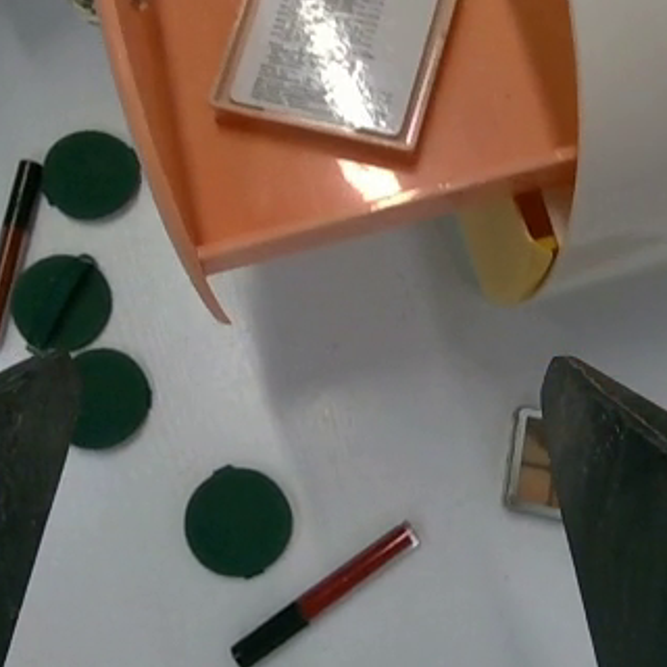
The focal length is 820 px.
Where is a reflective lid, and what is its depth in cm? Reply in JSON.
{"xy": [340, 38], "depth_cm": 26.8}
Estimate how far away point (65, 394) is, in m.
0.147
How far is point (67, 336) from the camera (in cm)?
43.0
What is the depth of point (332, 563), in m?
0.401
